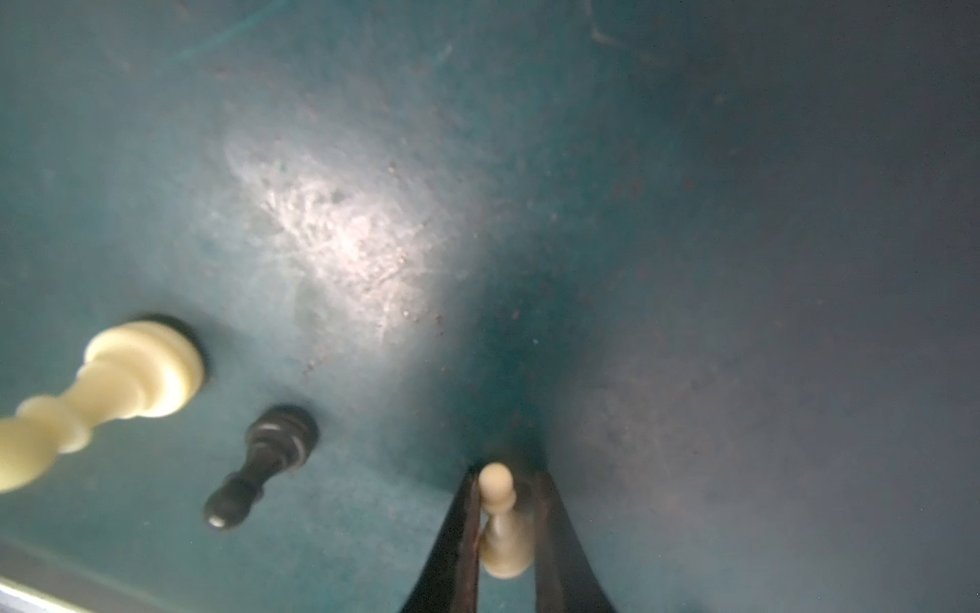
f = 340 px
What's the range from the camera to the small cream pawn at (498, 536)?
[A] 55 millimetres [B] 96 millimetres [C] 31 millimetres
B
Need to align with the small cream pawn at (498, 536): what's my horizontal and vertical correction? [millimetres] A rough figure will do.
right 1 millimetre; down 9 millimetres
